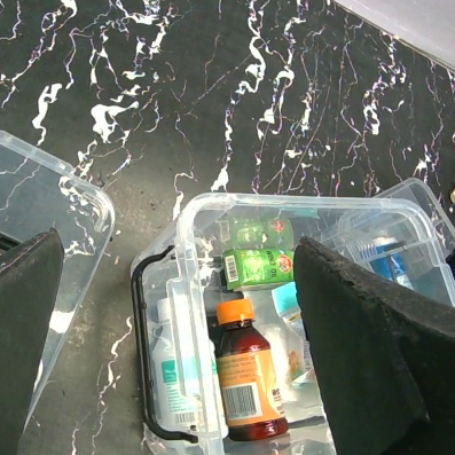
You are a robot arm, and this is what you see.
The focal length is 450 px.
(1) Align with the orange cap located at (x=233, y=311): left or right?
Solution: Right
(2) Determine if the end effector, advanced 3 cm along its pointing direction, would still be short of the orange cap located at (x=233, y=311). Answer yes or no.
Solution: Yes
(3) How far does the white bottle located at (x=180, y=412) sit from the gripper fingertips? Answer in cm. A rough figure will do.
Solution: Roughly 19 cm
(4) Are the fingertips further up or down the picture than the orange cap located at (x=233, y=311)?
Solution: Up
